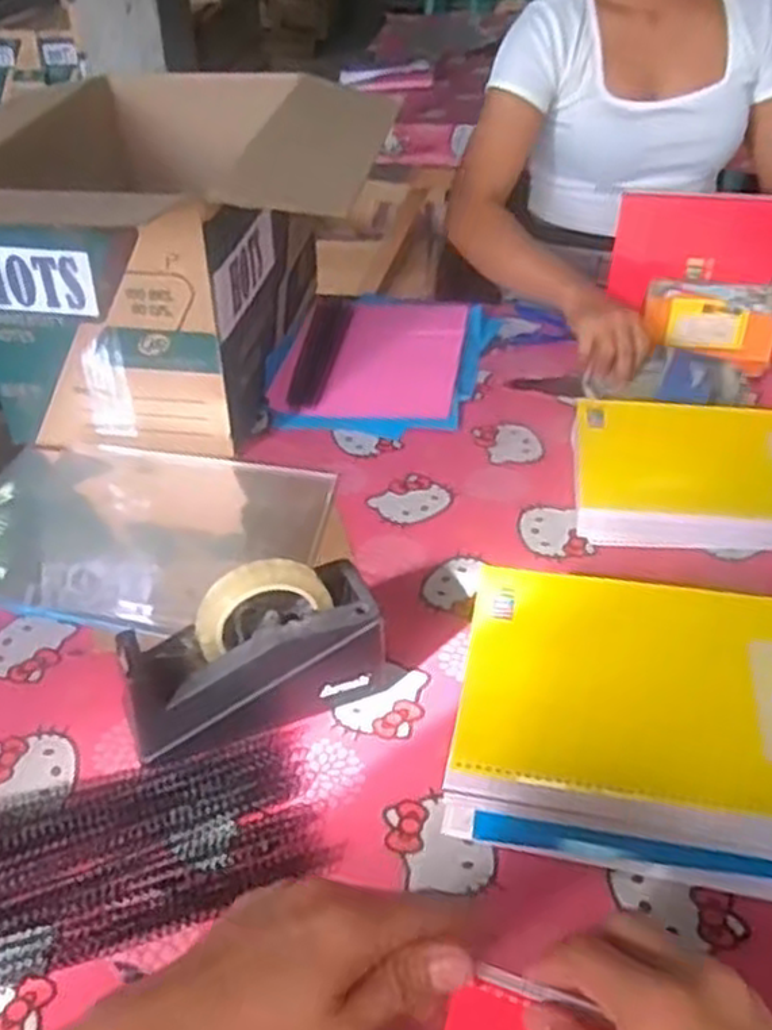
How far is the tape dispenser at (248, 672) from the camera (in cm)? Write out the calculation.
Edges: (125, 691), (377, 604)
True span ~ 20.6 cm
Apparent span = sqrt((377 - 125)**2 + (691 - 604)**2) = 267 px
Focal length ~ 940 px
Distance from the camera = focal length * true span / apparent span = 940 * 20.6 / 267 = 72.5 cm
